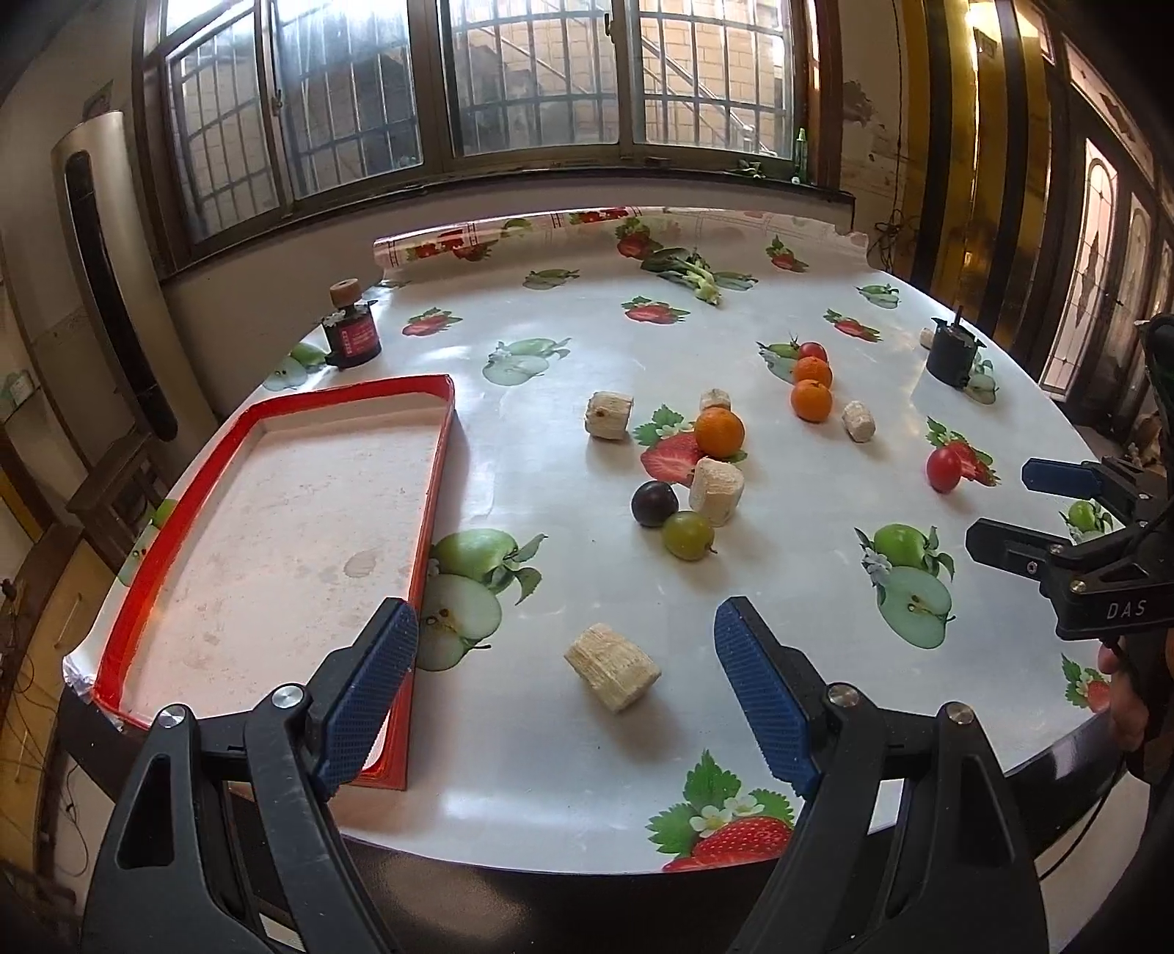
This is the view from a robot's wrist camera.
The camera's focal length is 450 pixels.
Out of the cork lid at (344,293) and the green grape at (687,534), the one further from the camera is the cork lid.
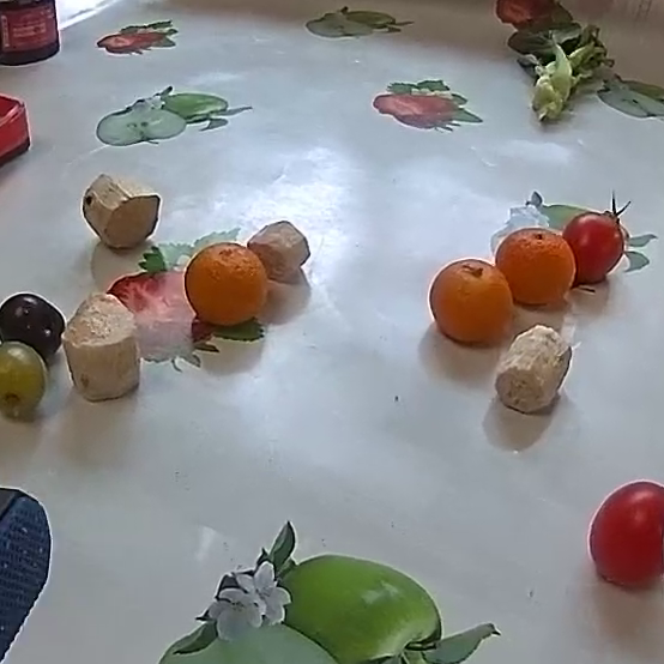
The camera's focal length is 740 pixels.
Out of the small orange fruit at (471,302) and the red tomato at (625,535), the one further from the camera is the small orange fruit.
